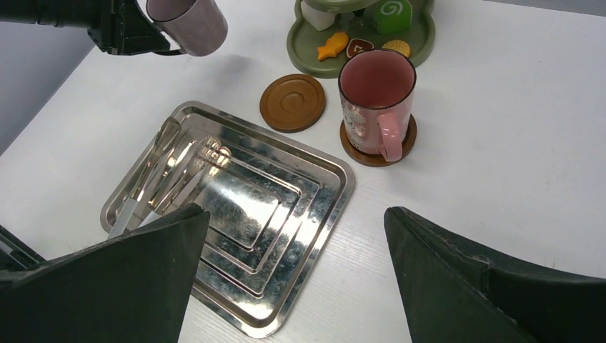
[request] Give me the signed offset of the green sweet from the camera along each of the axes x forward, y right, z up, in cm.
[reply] (49.6, 14.9, 25.0)
